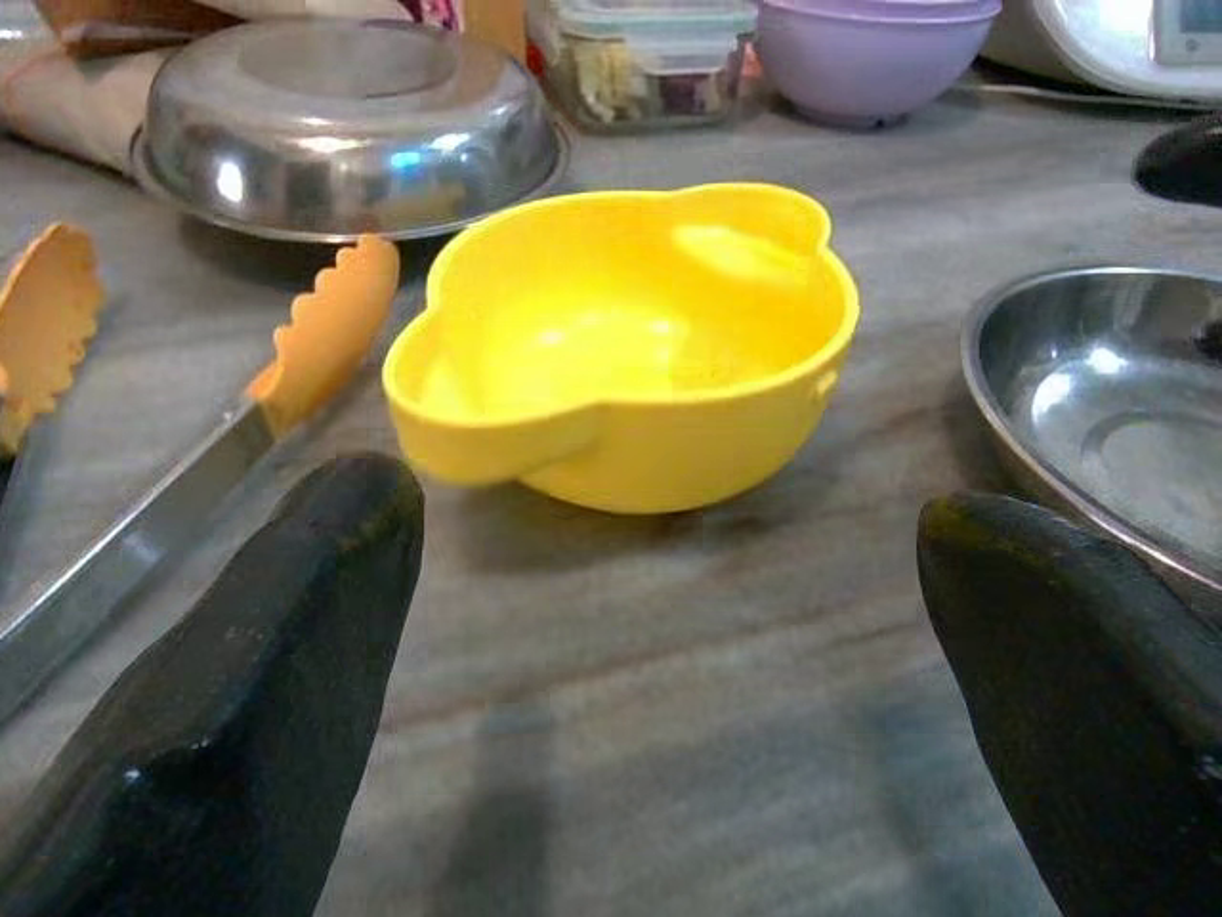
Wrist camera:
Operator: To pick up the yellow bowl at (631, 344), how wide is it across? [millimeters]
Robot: 102 mm
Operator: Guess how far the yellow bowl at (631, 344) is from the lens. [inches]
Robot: 9.4 in
